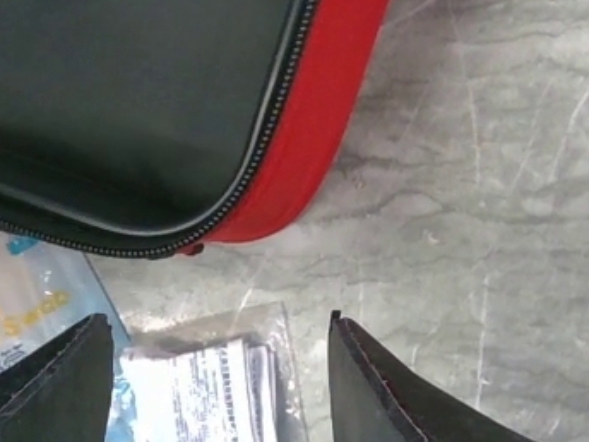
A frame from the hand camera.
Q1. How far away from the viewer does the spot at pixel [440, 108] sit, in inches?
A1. 9.5 in.

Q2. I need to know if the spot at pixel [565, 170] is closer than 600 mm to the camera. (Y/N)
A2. Y.

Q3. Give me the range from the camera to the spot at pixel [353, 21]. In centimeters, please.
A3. 19.9 cm.

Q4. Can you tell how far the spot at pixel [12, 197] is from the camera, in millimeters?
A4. 190 mm.

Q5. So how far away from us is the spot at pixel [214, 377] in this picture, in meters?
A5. 0.247 m.

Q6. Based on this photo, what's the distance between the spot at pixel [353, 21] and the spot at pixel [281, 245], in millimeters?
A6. 90 mm.

